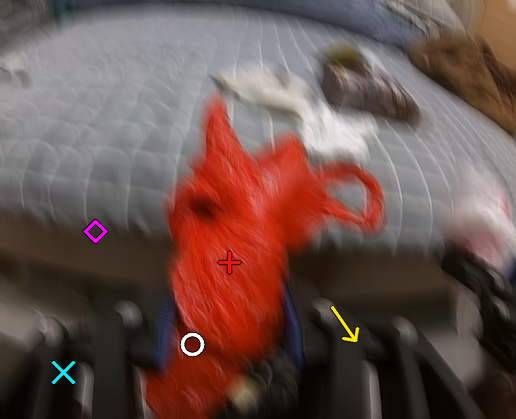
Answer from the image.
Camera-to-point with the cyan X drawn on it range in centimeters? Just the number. 4.7
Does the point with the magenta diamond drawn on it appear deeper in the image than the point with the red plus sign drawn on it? Yes
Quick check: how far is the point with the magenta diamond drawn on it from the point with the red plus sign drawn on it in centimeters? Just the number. 23.6
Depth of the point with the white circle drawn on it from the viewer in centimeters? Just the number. 7.8
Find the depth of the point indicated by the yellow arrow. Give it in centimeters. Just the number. 6.5
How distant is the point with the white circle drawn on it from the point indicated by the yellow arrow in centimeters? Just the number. 5.1
